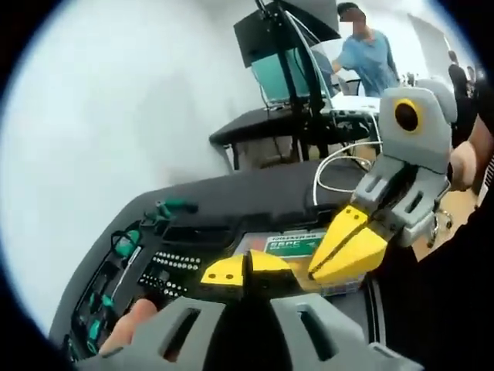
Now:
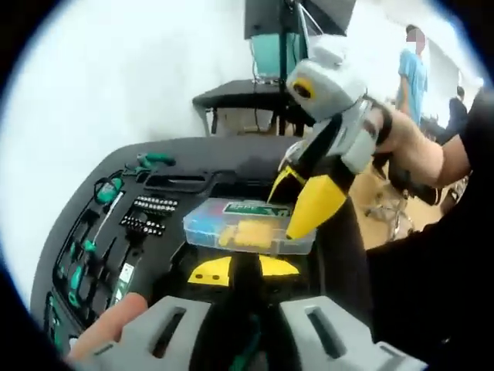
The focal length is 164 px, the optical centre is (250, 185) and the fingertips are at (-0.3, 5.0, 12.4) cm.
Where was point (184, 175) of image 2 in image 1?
[207, 225]
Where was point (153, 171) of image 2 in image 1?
[172, 221]
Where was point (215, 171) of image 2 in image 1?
[242, 216]
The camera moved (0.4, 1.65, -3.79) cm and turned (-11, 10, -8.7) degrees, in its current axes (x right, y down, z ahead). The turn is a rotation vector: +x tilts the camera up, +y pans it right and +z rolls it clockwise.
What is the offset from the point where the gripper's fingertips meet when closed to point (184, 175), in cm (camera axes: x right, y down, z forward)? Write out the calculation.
Match in image 1: (207, 225)
Lens distortion: too large to triangulate
Depth by eye ≈ 22.4 cm
Right of the camera ≈ -9.5 cm
Down from the camera ≈ -1.5 cm
From the fingertips = (right, down, depth) − fingertips = (-9.5, -1.5, 22.4) − (-0.3, 5.0, 12.4) = (-9.2, -6.5, 10.0) cm
Between the fingers? no
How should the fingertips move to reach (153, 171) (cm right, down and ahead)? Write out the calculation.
Match in image 1: (172, 221)
Lens distortion: too large to triangulate
Depth by eye ≈ 24.1 cm
Right of the camera ≈ -16.4 cm
Down from the camera ≈ -2.4 cm
From the fingertips = (right, down, depth) − fingertips = (-16.4, -2.4, 24.1) − (-0.3, 5.0, 12.4) = (-16.1, -7.4, 11.7) cm
Between the fingers? no
